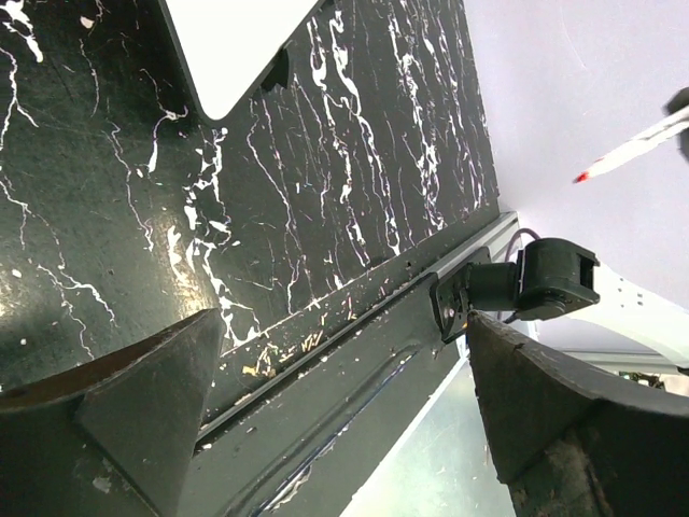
(1) Which is the more distant of the spot at (86, 304) and the spot at (388, 296)?
Solution: The spot at (388, 296) is deeper.
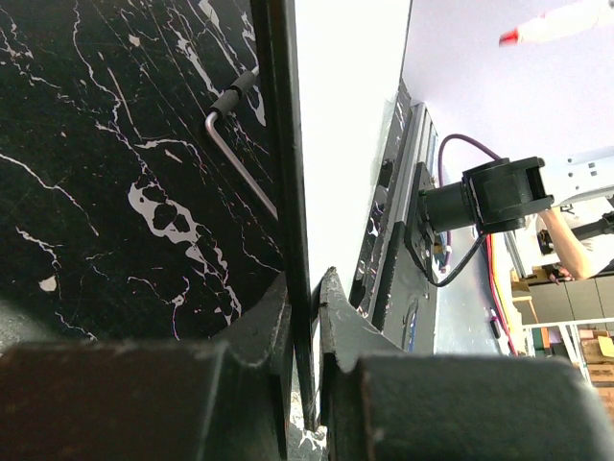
(2) Which is the more distant of the spot at (494, 104) and the spot at (411, 260)?
Solution: The spot at (494, 104) is deeper.
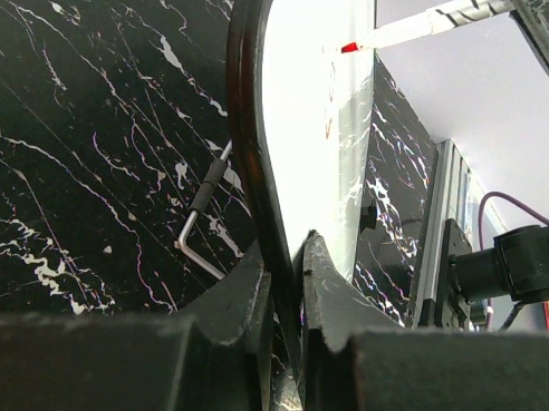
(3) Which is the more distant of the spot at (196, 110) and the spot at (518, 55)?
Solution: The spot at (518, 55) is deeper.
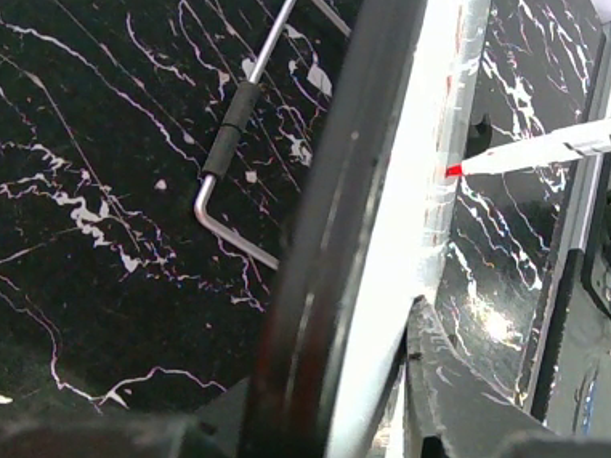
(4) Which is the more distant of the spot at (297, 170) and the spot at (210, 349)?
Solution: The spot at (297, 170) is deeper.
